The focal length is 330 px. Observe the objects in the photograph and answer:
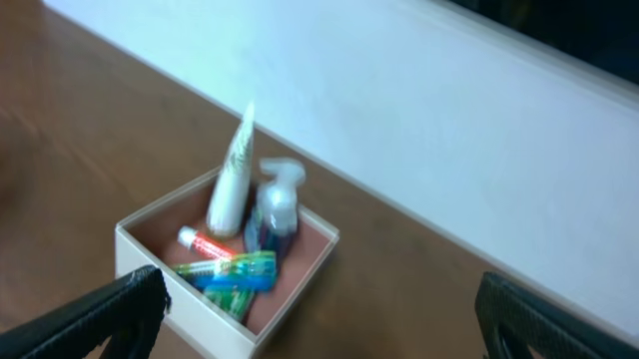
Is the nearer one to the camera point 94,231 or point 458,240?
point 94,231

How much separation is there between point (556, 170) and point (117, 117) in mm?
796

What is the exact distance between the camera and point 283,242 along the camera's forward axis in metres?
0.425

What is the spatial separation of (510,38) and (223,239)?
21.44 inches

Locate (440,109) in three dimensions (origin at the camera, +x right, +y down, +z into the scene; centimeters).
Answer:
(22.4, -12.4, 58.2)

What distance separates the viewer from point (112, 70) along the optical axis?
723 millimetres

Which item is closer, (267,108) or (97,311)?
(97,311)

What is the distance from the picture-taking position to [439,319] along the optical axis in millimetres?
507

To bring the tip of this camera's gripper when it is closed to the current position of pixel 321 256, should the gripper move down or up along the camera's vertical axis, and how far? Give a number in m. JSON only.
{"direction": "down", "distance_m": 0.064}

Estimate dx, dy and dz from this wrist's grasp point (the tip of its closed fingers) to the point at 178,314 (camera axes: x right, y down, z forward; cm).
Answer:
(-14.8, 11.2, 25.1)

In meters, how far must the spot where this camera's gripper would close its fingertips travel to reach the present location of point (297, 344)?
0.351

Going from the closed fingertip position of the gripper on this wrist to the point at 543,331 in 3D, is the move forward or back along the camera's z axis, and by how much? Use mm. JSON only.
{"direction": "back", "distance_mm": 27}

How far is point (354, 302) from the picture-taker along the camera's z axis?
478 mm

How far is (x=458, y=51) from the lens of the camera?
53.0cm

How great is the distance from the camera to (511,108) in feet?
1.762

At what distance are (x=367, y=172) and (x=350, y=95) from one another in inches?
6.62

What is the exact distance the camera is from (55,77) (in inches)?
24.94

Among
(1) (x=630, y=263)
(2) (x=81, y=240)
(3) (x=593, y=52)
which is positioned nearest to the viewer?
(2) (x=81, y=240)

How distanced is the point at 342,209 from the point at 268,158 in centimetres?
18.9

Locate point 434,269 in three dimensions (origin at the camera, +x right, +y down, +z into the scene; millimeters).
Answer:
(217, 168, 592)

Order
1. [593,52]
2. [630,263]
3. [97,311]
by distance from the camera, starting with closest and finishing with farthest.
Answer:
[97,311], [593,52], [630,263]

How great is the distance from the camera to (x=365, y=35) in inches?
22.70

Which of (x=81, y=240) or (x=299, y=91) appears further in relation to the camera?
(x=299, y=91)

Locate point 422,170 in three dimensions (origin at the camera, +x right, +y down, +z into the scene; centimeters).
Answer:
(21.3, -1.6, 64.9)

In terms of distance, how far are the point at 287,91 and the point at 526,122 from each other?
45.1cm

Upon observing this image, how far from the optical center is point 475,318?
53.4cm

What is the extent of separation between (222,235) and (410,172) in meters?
0.394
